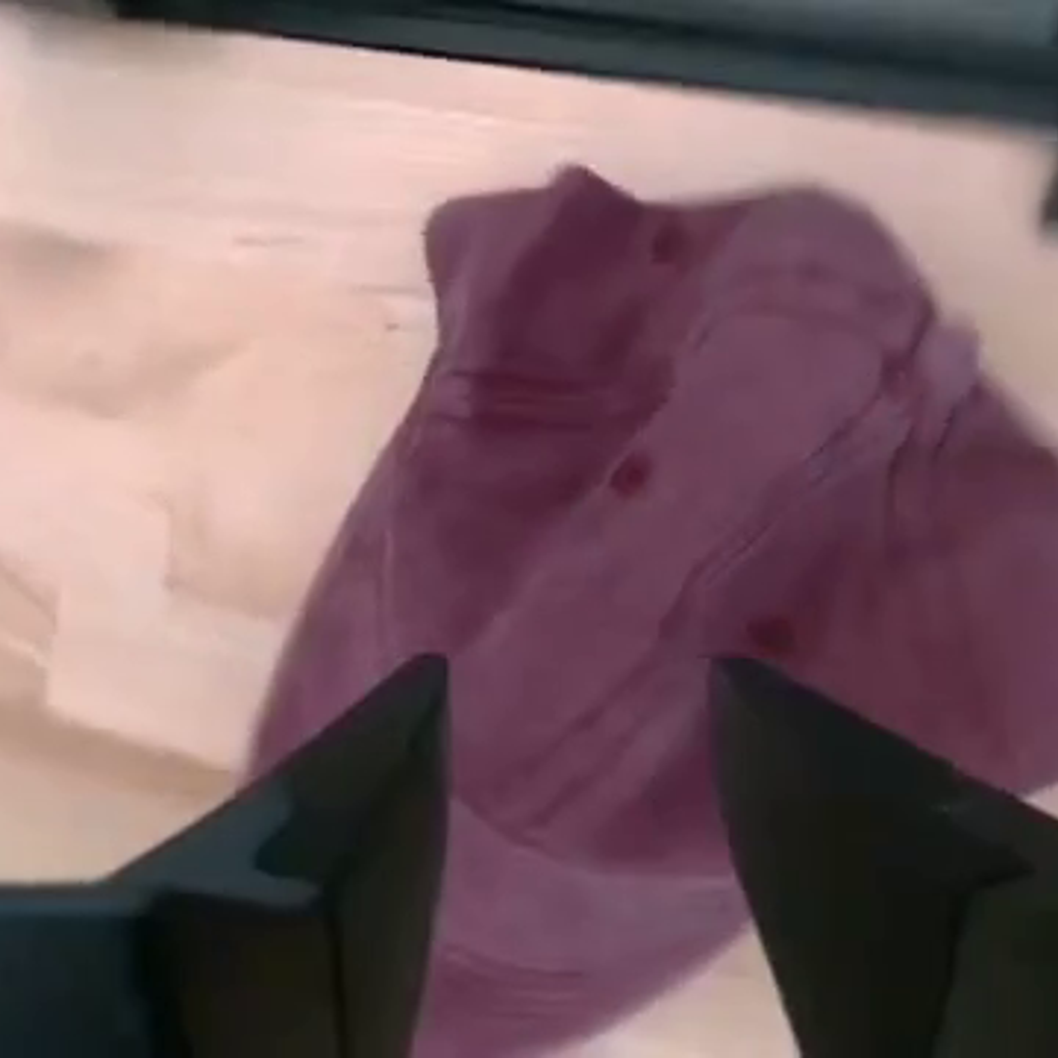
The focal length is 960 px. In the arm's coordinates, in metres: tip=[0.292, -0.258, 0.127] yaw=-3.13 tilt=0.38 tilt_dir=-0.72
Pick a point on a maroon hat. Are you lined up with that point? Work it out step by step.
Maroon hat: at (712, 465)
Going straight down, the gripper lands at: (677, 591)
Gap right in the picture ≈ 0.006 m
Gap up in the picture ≈ 0.025 m
Picture right, in the arm's axes = (cos(yaw), sin(yaw)) = (cos(-3.13), sin(-3.13)) = (-1.000, -0.012)
Picture up, in the arm's axes = (-sin(yaw), cos(yaw)) = (0.012, -1.000)
Move = gap right × picture right + gap up × picture up = 0.006 × (-1.000, -0.012) + 0.025 × (0.012, -1.000) = (-0.006, -0.025) m
Target = tip + move = (0.292, -0.258) + (-0.006, -0.025) = (0.286, -0.283) m
Length of the move = √((-0.006)² + (-0.025)²) = 0.026 m
Lined up (within 0.02 m)? 0.026 ≥ 0.02, so no
